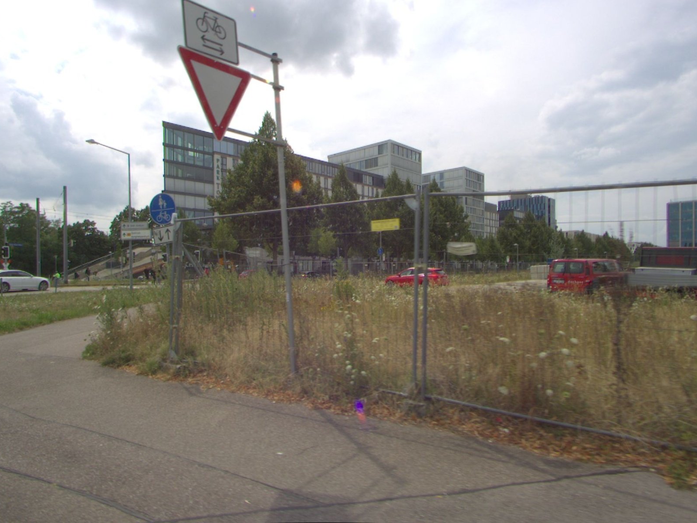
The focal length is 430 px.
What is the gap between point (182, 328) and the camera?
5.91 m

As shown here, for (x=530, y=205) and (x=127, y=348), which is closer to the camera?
(x=530, y=205)

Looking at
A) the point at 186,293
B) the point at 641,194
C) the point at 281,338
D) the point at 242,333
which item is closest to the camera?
the point at 641,194

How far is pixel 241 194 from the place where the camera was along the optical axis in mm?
34623

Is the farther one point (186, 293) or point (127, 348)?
point (186, 293)

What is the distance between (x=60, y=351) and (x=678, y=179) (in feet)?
28.5

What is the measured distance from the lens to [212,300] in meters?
6.63

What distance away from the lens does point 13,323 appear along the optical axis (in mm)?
10879

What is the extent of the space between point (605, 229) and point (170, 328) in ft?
16.6

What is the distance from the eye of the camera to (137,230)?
29.9m

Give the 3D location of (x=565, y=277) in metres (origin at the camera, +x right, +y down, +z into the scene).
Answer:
(9.60, 0.71, 19.67)

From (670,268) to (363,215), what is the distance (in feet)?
94.5

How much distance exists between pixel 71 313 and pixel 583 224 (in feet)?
48.5

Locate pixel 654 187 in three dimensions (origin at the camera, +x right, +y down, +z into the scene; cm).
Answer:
(212, -49, 312)

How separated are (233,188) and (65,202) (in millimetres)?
16136

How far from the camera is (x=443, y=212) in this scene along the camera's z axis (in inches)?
2294

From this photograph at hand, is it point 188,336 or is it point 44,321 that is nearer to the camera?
point 188,336

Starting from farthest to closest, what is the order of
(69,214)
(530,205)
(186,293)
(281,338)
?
(69,214) > (186,293) > (281,338) > (530,205)

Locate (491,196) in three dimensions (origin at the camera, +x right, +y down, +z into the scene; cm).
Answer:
(118, -52, 364)

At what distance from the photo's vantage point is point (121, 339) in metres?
6.43

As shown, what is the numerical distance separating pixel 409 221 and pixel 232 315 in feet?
148

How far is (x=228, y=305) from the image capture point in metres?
7.47

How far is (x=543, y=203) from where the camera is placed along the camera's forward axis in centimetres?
352
